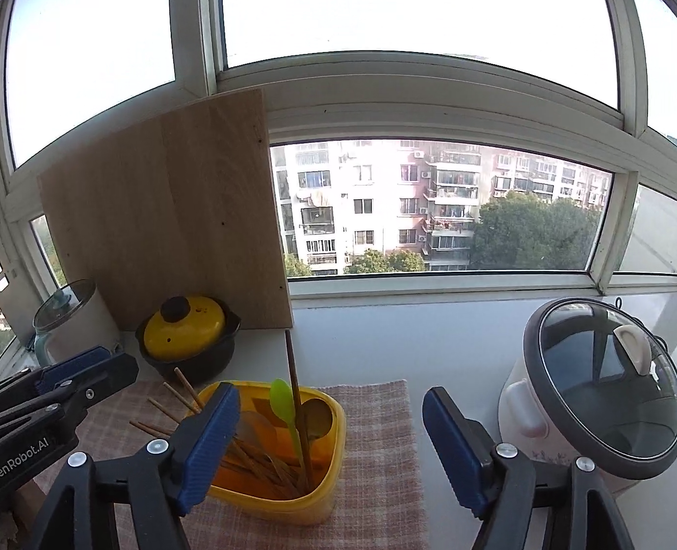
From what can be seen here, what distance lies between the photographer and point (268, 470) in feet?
0.821

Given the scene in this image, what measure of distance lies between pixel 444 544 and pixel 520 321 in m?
0.447

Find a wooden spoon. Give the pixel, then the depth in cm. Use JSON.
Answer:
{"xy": [319, 419], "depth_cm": 25.2}

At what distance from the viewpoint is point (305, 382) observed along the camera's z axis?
438mm

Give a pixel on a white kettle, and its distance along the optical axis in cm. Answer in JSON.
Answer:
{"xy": [71, 324], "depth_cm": 38.1}

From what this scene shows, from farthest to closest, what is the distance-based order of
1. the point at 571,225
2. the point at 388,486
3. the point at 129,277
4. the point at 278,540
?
the point at 571,225 > the point at 129,277 > the point at 388,486 > the point at 278,540

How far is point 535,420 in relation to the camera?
21.8 cm

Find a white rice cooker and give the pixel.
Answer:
[601,397]

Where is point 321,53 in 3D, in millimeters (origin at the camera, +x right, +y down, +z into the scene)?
(-24, -374, 407)

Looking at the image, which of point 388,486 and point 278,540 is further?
point 388,486

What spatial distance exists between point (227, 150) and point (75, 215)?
37.4 cm

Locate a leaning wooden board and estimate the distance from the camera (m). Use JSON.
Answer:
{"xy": [169, 211], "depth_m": 0.448}

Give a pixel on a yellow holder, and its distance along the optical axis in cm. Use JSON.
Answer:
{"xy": [321, 495], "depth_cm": 17.5}

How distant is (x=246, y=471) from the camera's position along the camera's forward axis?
0.781 feet

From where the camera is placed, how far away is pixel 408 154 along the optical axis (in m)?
0.511

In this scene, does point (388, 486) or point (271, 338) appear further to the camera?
point (271, 338)

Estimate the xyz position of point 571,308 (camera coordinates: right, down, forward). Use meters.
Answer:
(0.314, 0.036, 0.316)

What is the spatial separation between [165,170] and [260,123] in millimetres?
176

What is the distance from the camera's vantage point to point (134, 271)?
49.6 centimetres

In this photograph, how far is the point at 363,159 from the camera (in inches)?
20.43

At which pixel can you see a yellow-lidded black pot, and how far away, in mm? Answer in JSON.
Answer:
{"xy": [189, 338], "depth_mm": 402}

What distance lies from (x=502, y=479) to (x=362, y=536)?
28.6cm

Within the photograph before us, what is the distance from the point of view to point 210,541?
0.220 meters
